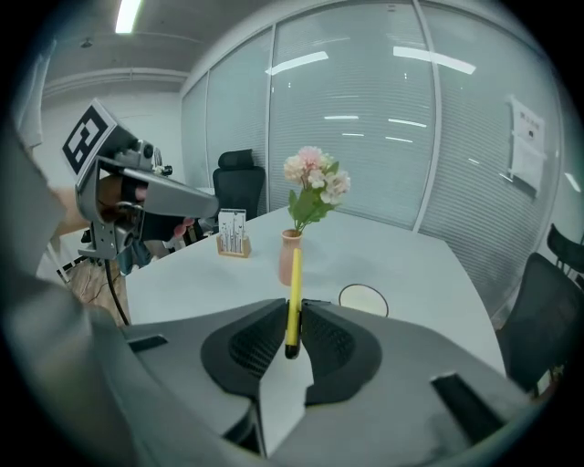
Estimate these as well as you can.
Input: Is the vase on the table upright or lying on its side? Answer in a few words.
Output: Upright
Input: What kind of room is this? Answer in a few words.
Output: An office or meeting room
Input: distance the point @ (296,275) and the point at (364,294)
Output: 14.9 cm
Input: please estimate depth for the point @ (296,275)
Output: 12.8 cm
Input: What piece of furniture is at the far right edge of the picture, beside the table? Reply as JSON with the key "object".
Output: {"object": "black chair"}
